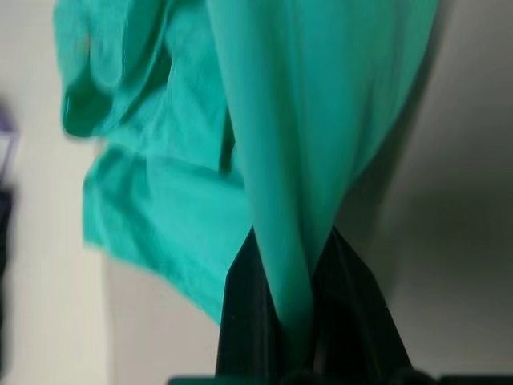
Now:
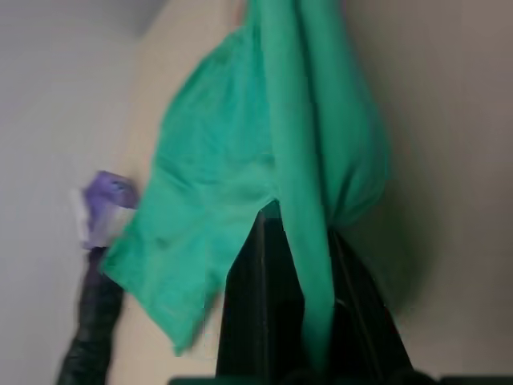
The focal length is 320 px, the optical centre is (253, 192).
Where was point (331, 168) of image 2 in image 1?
moved
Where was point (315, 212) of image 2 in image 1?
moved
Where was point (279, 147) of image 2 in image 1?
moved
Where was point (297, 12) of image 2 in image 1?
moved
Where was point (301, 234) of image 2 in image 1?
moved
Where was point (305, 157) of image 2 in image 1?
moved
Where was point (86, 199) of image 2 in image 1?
out of view
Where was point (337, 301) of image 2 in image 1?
on the gripper
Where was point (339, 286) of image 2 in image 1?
on the gripper
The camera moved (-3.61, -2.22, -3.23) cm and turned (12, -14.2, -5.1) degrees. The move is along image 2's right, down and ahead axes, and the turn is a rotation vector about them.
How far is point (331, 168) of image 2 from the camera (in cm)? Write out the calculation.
Match in image 1: it moved, so can't triangulate
Depth ≈ 7.2 cm
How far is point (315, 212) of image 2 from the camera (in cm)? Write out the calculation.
Match in image 1: it moved, so can't triangulate
Depth ≈ 6.5 cm
